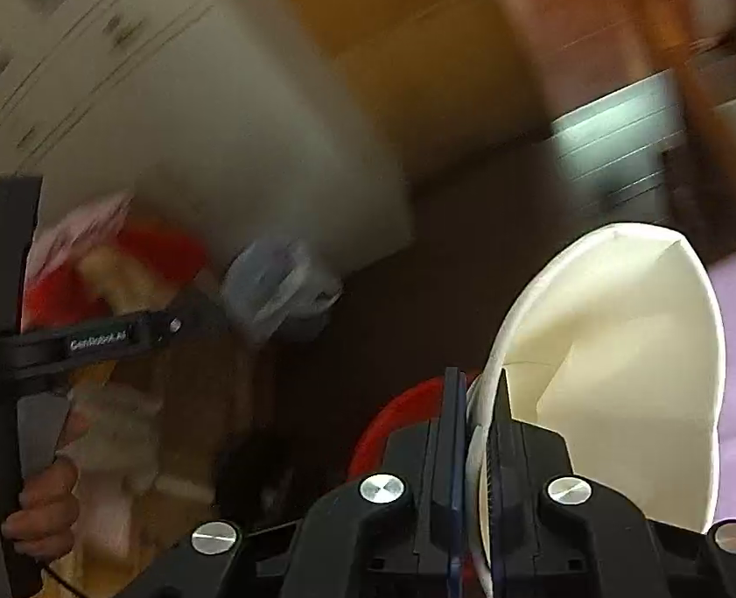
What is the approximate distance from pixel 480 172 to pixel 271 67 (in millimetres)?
752

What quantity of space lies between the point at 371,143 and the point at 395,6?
39.9 cm

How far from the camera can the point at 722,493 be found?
0.197m

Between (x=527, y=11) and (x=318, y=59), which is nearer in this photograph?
(x=318, y=59)

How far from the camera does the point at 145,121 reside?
112.5cm

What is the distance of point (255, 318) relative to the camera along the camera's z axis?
1.325 metres

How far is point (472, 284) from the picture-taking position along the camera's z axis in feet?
4.374

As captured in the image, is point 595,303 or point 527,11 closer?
point 595,303

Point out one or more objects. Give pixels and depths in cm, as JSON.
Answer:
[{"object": "white paper cup", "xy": [613, 354], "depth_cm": 13.5}]

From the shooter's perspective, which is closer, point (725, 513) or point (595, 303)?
point (595, 303)

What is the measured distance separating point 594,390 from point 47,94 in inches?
51.10

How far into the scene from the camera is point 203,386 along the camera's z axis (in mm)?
1216

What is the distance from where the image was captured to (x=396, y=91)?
1.521 meters

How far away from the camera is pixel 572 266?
4.58 inches

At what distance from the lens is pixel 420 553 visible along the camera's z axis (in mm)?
75

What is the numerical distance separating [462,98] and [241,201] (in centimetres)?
74.1

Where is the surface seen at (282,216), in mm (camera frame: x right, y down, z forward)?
(-227, -210, 1392)

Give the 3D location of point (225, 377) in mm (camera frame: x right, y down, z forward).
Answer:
(-357, 196, 1301)
